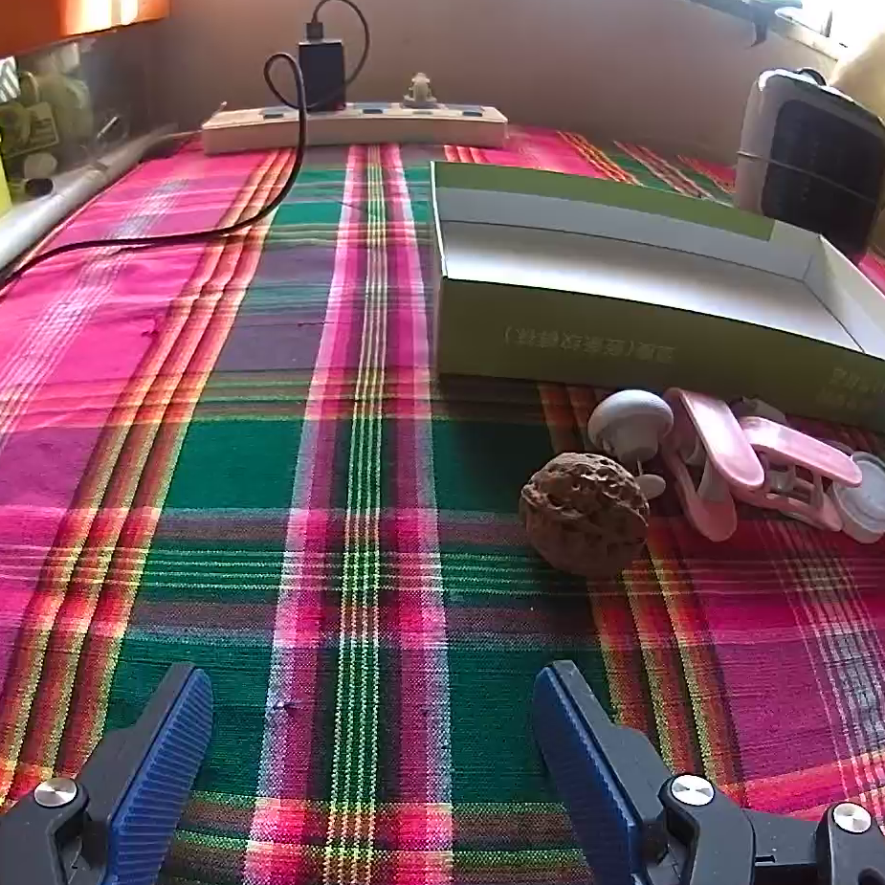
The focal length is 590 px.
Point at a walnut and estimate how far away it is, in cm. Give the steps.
Location: (582, 504)
Opposite edges: (583, 453), (583, 575)
Span in pixels = 575 − 453 = 122 px
True span ≈ 2.8 cm
Depth = focal length × true span / span in pixels = 590 × 2.8 / 122 = 13.5 cm
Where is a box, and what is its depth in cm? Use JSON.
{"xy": [805, 319], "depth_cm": 22.8}
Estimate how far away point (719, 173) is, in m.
0.444
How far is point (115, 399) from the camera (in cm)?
18.1
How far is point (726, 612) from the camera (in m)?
0.126
